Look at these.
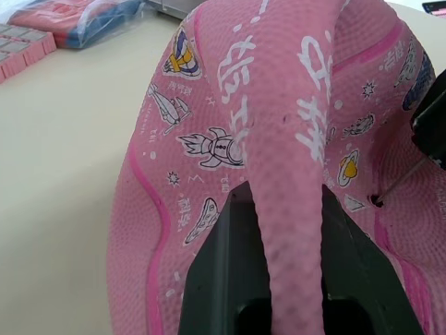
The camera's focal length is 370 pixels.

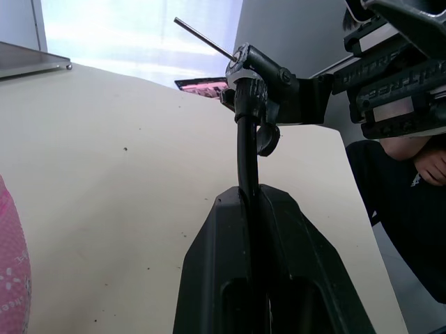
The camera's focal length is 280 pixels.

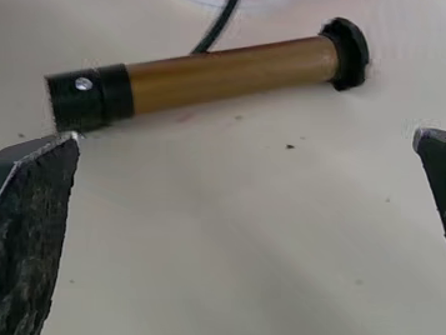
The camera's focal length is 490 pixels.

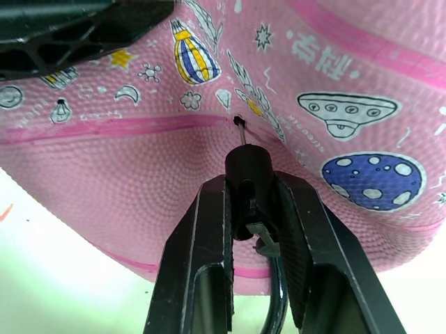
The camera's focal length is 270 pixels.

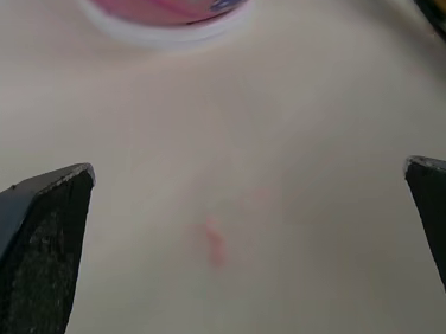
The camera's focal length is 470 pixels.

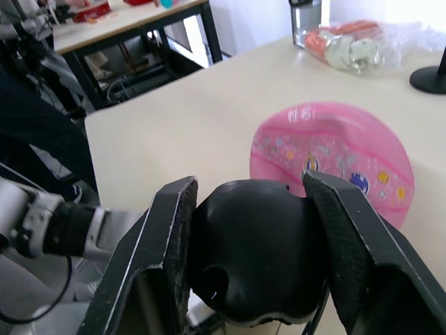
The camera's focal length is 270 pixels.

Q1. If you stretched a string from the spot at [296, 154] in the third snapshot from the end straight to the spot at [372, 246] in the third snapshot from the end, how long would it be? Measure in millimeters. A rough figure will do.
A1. The spot at [296, 154] in the third snapshot from the end and the spot at [372, 246] in the third snapshot from the end are 44 mm apart.

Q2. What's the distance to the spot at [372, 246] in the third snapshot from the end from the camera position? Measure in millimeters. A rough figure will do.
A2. The spot at [372, 246] in the third snapshot from the end sits 95 mm from the camera.

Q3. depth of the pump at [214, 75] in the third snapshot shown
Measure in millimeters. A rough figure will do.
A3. Measured from the camera, the pump at [214, 75] in the third snapshot shown is 278 mm away.

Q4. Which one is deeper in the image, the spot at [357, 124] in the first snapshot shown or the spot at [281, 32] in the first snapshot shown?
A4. Of the spot at [281, 32] in the first snapshot shown and the spot at [357, 124] in the first snapshot shown, the one farther from the camera is the spot at [357, 124] in the first snapshot shown.

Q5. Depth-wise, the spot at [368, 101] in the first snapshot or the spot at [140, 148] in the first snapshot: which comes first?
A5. Of the spot at [368, 101] in the first snapshot and the spot at [140, 148] in the first snapshot, the shallower in depth is the spot at [368, 101] in the first snapshot.

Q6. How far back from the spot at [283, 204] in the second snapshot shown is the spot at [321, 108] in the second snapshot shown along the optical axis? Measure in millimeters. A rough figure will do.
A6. Relative to the camera, the spot at [321, 108] in the second snapshot shown is deeper than the spot at [283, 204] in the second snapshot shown by 69 mm.

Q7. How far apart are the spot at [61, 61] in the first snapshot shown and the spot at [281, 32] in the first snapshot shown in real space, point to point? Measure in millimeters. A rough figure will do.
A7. A straight line from the spot at [61, 61] in the first snapshot shown to the spot at [281, 32] in the first snapshot shown would be 378 mm long.

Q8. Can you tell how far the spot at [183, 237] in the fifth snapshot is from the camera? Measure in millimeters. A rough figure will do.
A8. From where the picture was taken, the spot at [183, 237] in the fifth snapshot is about 184 mm away.

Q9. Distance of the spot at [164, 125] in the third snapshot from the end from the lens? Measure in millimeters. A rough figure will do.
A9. The camera sees the spot at [164, 125] in the third snapshot from the end at a depth of 104 mm.

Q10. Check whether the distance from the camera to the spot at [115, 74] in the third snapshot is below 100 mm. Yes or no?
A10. no

